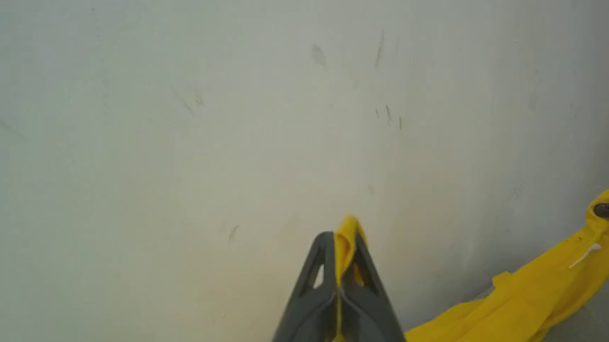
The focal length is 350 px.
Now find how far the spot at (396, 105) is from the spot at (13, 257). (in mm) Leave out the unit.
308
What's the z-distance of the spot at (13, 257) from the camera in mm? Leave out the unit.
233
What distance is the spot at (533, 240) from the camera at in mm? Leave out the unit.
557
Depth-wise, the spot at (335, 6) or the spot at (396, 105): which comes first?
spot at (335, 6)
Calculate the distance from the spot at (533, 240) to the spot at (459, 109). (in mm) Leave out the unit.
347
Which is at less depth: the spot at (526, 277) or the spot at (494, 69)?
spot at (526, 277)
